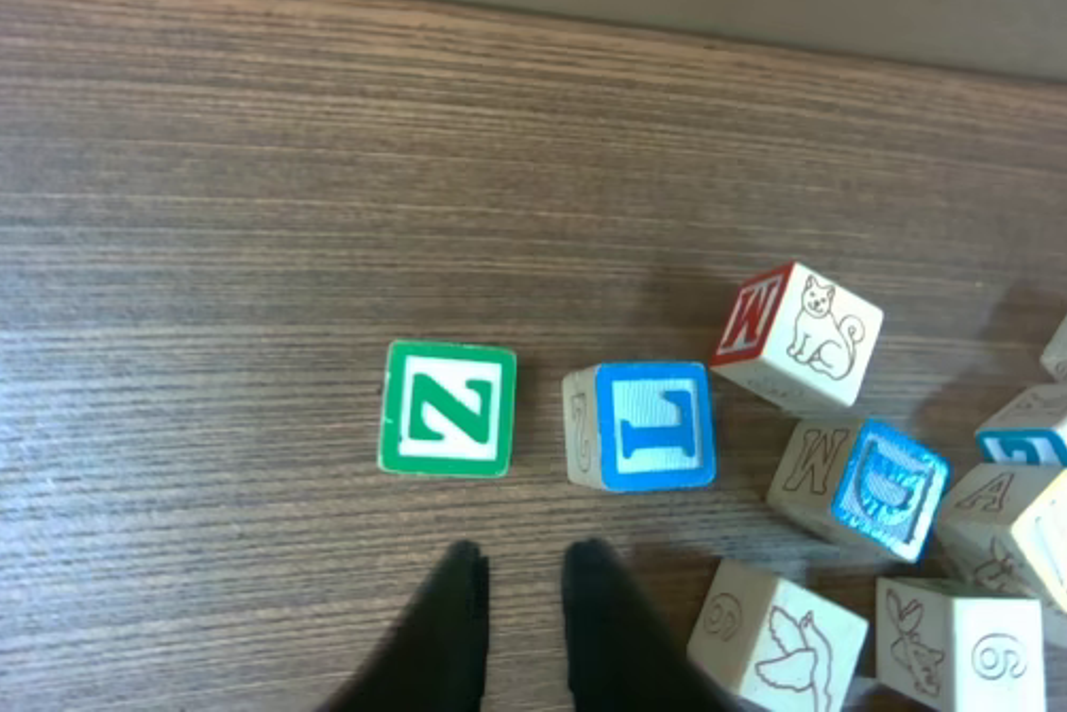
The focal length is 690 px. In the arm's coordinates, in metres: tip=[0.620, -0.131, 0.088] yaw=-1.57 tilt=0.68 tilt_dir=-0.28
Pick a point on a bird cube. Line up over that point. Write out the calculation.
Bird cube: at (776, 640)
Spot straight below the gripper: (453, 519)
Gap right in the image ~ 0.076 m
Gap up in the image ~ -0.026 m
Image right, in the arm's axes = (cos(yaw), sin(yaw)) = (cos(-1.57), sin(-1.57)) = (0.001, -1.000)
Image up, in the arm's axes = (-sin(yaw), cos(yaw)) = (1.000, 0.001)
Move = gap right * image right + gap up * image up = 0.076 * (0.001, -1.000) + (-0.026) * (1.000, 0.001) = (-0.026, -0.076) m
New position = tip + move = (0.620, -0.131) + (-0.026, -0.076) = (0.594, -0.207) m
Distance to move = sqrt((-0.026)**2 + (-0.076)**2) = 0.080 m
Already lined up (within 0.02 m)? 0.080 >= 0.02, so no
